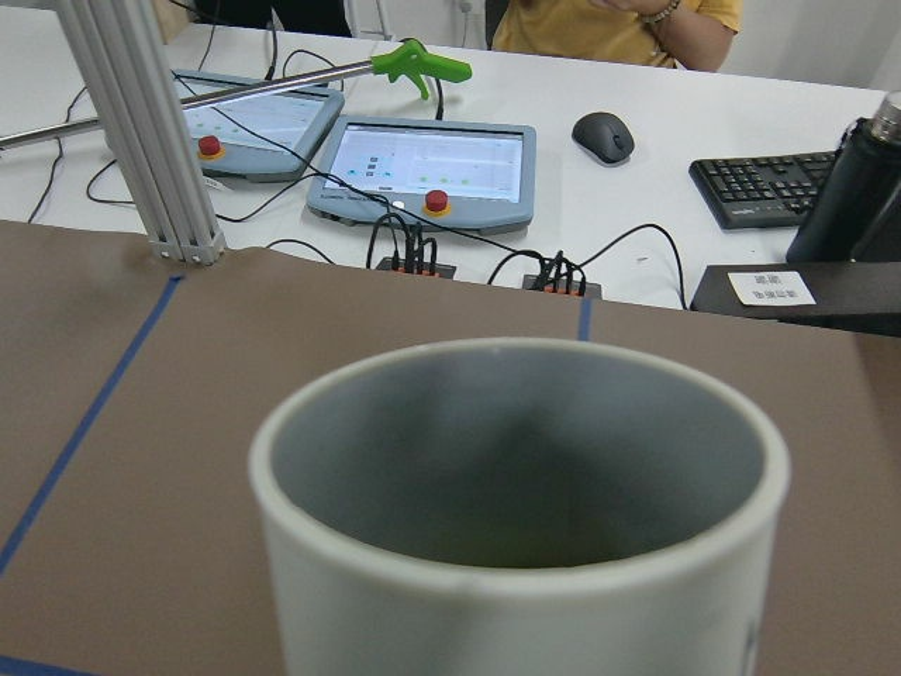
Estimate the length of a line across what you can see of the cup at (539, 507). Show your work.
True span ≈ 7.4 cm
Endpoints: (261, 507), (779, 507)
Span in the image = 779 - 261 = 518 px
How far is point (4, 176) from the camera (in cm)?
91.3
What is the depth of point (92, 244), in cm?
67.3
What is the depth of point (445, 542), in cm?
13.4
